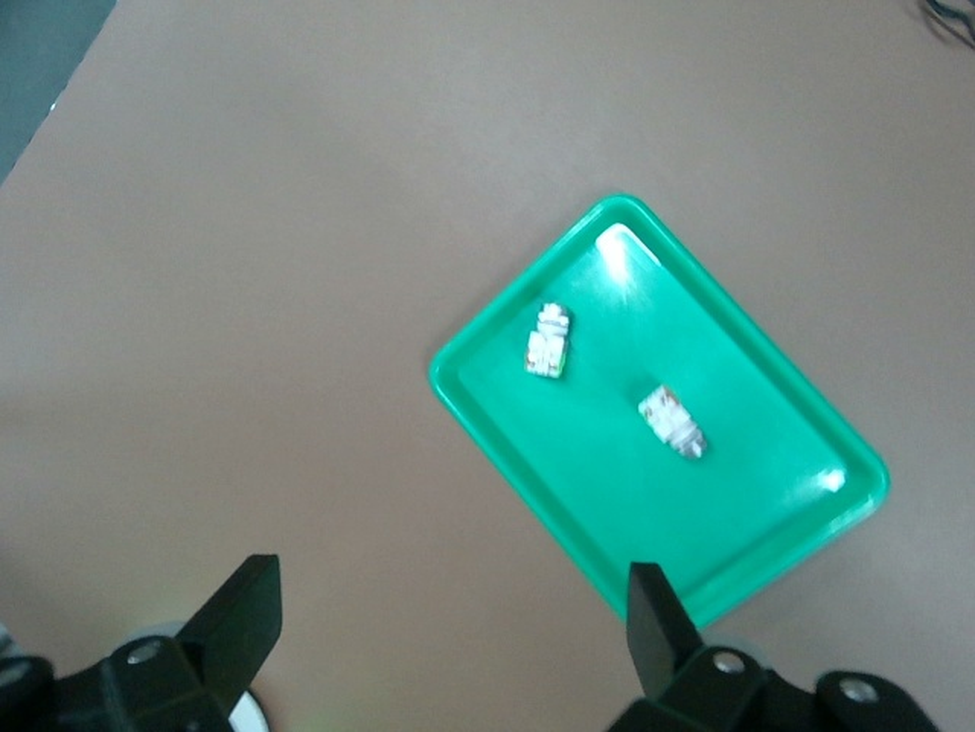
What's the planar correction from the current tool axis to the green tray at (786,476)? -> 264 millimeters to the right and 58 millimeters down.
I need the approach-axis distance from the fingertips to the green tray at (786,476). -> 340 millimeters.
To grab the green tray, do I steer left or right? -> Right.
